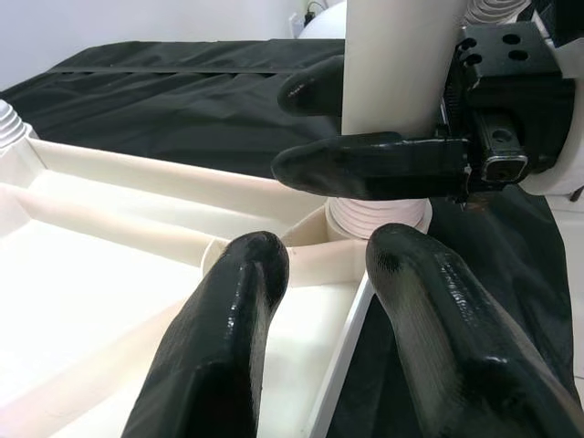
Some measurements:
Tell me how much more distant the point at (102, 162) is than the point at (428, 52). [centimetres] Leave out the unit.
Answer: 15.5
How far away from the viewer does the point at (547, 164) sit, in centimetres? Leave out the unit.
Answer: 13.2
For this image, determine the depth of the point at (454, 41). [centimetres] Leave out the unit.
Answer: 12.1
Which one is closer to the lens, the point at (464, 100) or the point at (176, 259), in this image?
Answer: point at (464, 100)
Depth of the point at (139, 211) from the viewer, in centimetres? Leave out the unit.
Answer: 25.9
